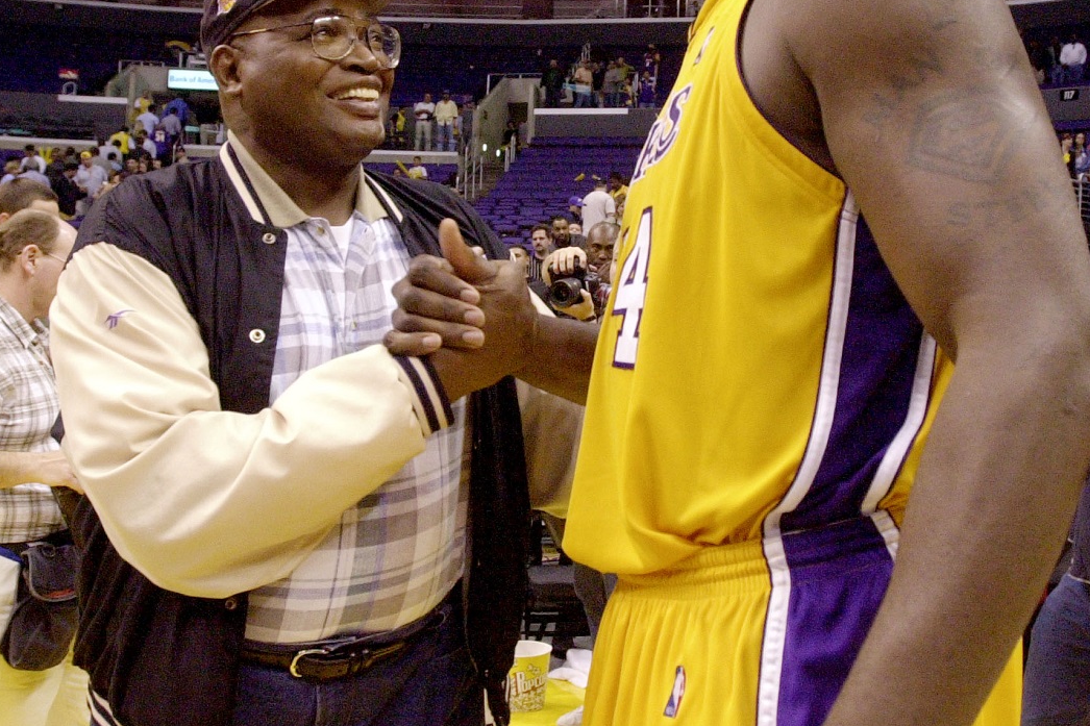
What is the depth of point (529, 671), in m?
4.574
